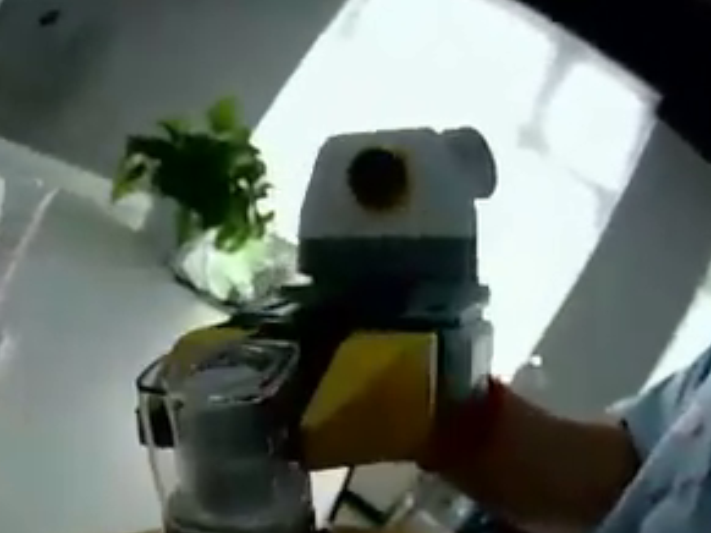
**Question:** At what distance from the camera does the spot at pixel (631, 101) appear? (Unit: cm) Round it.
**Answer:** 247

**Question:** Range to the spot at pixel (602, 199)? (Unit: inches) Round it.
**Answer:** 97

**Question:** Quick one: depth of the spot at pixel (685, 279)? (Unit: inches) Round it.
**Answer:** 95

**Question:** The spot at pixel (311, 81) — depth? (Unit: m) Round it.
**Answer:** 2.63

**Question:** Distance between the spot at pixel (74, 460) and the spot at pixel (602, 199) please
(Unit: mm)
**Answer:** 2671

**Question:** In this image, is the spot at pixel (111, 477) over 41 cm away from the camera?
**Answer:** no

